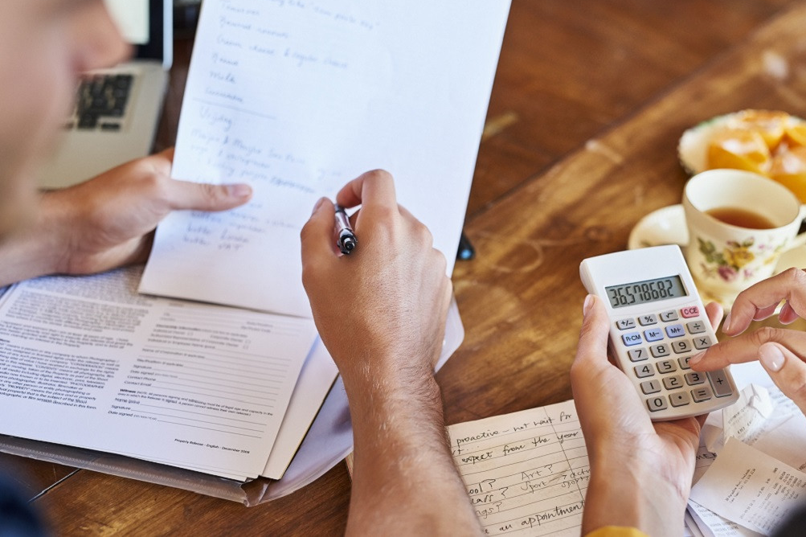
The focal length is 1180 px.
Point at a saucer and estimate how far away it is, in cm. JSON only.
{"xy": [677, 235], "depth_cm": 90.8}
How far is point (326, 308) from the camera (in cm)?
76.7
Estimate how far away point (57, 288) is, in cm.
83.6
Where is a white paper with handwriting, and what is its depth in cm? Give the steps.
Pixel: (527, 469)
Endpoints: (452, 456), (710, 461)
Span in the image = √((710 - 452)² + (461 - 456)²) = 258 px
True span ≈ 16.1 cm
Depth = focal length · true span / span in the image = 1180 · 16.1 / 258 = 73.6 cm
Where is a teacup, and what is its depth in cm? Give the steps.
Pixel: (741, 229)
Endpoints: (686, 262), (795, 196)
Span in the image = √((795 - 686)² + (262 - 196)²) = 127 px
True span ≈ 9.1 cm
Depth = focal length · true span / span in the image = 1180 · 9.1 / 127 = 84.6 cm
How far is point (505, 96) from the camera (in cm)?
108.7
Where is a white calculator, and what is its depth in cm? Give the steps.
Pixel: (659, 330)
Endpoints: (620, 253), (699, 413)
Span in the image = √((699 - 620)² + (413 - 253)²) = 178 px
True span ≈ 11.5 cm
Depth = focal length · true span / span in the image = 1180 · 11.5 / 178 = 76.2 cm
